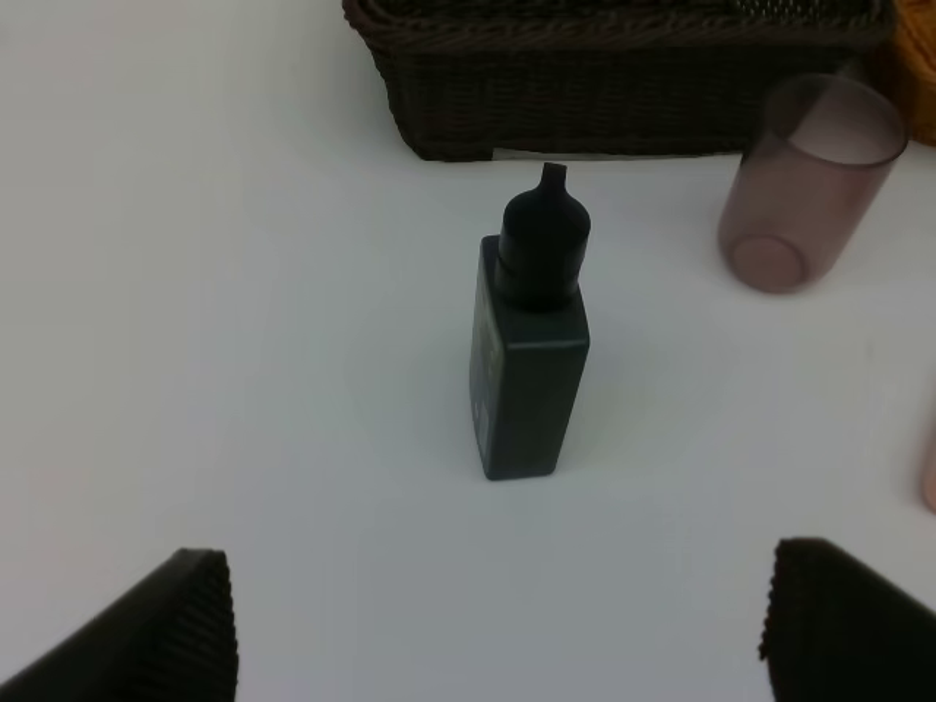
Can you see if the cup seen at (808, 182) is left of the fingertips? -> no
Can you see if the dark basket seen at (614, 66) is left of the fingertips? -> no
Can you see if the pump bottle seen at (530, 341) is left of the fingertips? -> no
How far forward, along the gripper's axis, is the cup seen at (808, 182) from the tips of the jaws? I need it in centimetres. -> That'd be 32.2 centimetres.
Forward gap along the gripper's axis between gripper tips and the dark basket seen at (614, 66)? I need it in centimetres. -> 40.1 centimetres forward.
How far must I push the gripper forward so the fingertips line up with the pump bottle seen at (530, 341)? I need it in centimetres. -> Looks like 20.3 centimetres.
